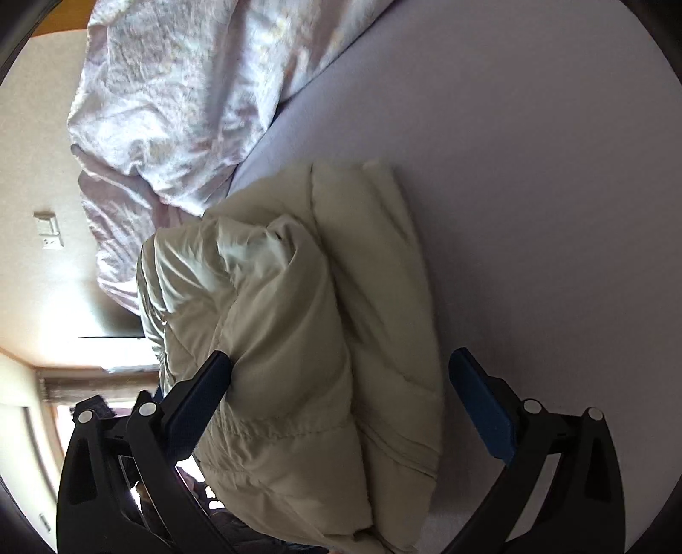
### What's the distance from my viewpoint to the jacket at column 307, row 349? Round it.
0.10m

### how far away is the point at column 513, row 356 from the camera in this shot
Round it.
0.10m

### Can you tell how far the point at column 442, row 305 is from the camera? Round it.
0.12m

